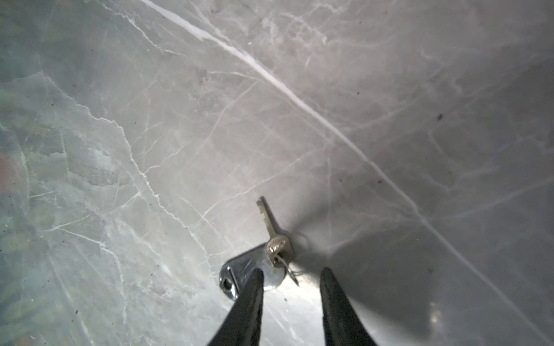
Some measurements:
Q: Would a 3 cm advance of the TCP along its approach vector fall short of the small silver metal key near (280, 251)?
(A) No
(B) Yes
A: A
